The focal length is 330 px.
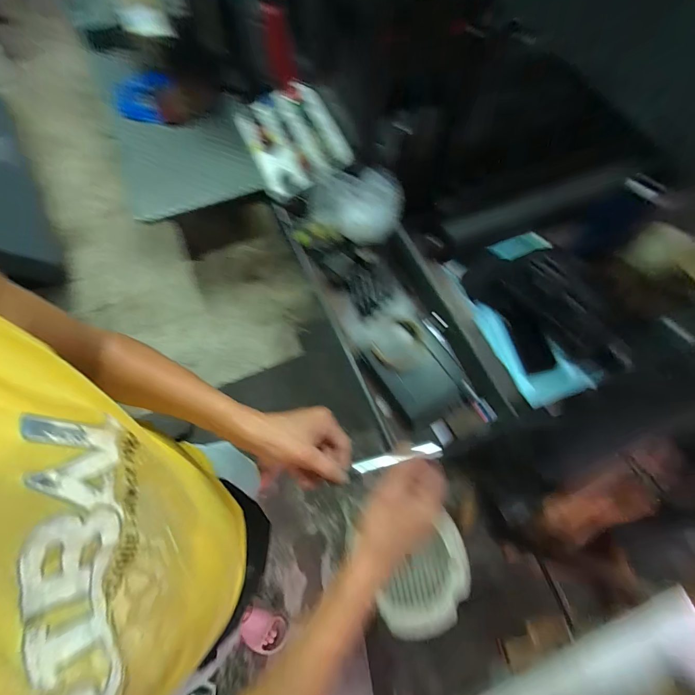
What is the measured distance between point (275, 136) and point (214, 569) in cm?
78.2

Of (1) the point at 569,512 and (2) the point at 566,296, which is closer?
(2) the point at 566,296

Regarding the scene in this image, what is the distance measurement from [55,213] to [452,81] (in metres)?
2.034

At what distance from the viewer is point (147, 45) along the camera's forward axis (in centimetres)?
140.3

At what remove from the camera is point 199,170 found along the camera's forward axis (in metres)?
1.359

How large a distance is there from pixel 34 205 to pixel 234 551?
7.194 feet

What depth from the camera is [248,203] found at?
2.027m

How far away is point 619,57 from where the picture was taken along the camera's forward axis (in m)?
0.506

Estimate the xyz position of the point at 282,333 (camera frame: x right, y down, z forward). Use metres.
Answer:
(-0.305, -0.065, 1.553)

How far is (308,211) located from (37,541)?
0.569 m

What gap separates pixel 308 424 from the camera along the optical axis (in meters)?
0.385

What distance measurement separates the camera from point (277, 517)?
4.163ft

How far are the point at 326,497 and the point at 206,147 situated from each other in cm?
150.9

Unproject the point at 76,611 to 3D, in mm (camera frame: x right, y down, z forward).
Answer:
(-160, 156, 194)

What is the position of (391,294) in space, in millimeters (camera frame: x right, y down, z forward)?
(81, -98, 613)

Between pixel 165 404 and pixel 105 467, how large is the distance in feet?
0.523

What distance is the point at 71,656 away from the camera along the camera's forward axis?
6.95 inches

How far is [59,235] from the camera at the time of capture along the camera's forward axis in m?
1.726

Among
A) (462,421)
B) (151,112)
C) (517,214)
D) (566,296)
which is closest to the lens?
(462,421)

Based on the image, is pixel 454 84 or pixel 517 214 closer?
pixel 454 84

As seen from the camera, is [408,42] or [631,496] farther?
[631,496]

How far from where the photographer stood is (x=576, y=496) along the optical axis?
1.131 m

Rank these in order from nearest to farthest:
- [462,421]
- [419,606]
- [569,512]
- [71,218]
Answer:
[462,421] < [419,606] < [569,512] < [71,218]
